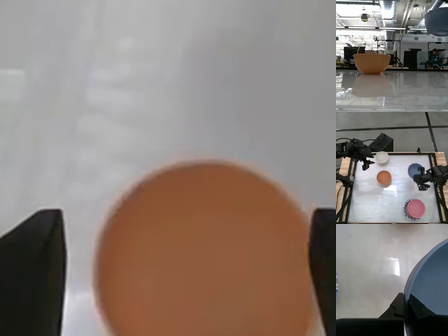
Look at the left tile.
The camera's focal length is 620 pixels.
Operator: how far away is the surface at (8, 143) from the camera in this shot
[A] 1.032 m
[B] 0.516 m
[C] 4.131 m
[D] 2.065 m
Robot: [B]
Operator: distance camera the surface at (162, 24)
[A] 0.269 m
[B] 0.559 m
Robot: [B]
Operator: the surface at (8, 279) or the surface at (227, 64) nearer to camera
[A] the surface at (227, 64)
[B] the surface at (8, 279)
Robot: [B]
